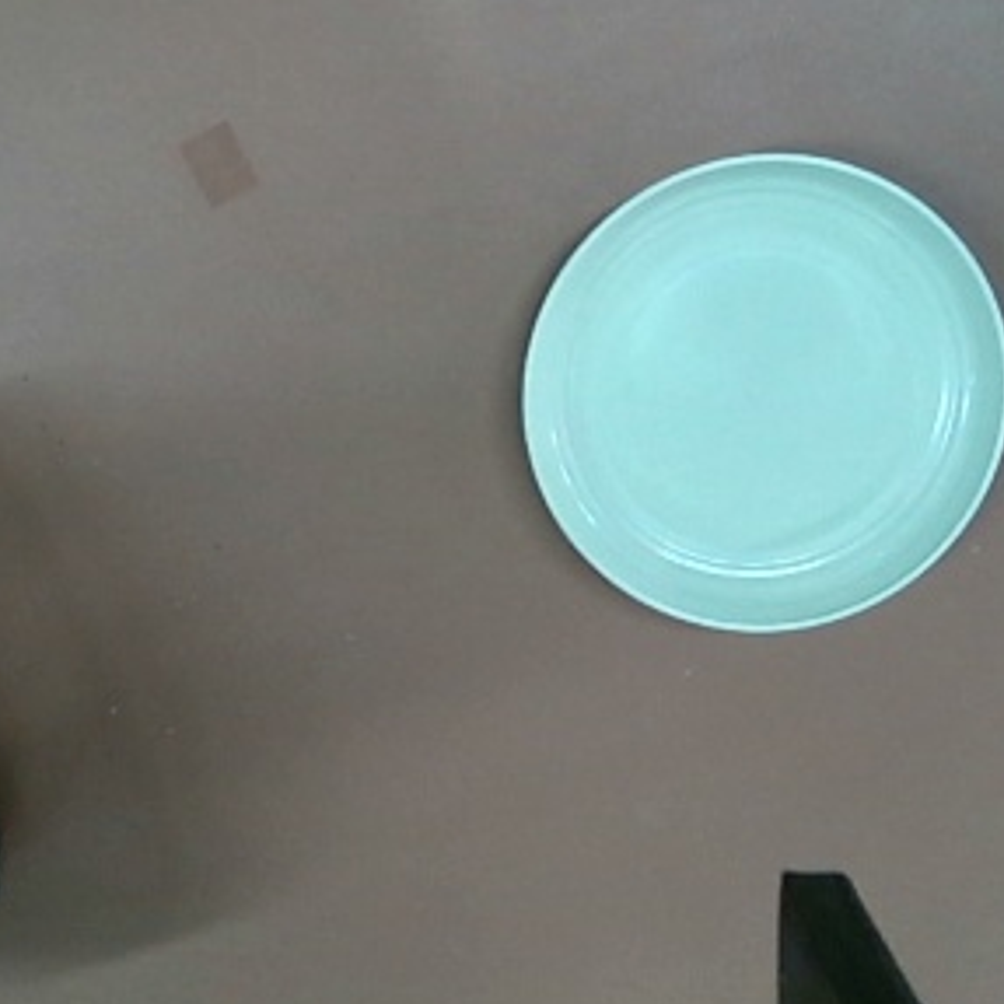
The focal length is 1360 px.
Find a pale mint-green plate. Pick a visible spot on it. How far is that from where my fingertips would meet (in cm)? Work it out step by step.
Where the fingertips would meet: pixel (387, 908), depth: about 16.4 cm
Pale mint-green plate: pixel (767, 365), depth: about 56.8 cm
Ahead = object depth - fingertip depth = 56.8 - 16.4 = 40.4 cm
Right of the fingertips: about 13.4 cm
Down from the fingertips: about -7.5 cm
Straight-line distance = sqrt(ahead^2 + right^2 + down^2) = sqrt(40.4^2 + 13.4^2 + (-7.5)^2) = 43.2 cm
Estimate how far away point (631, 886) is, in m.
0.624
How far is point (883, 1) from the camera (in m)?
0.546
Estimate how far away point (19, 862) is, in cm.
63.6
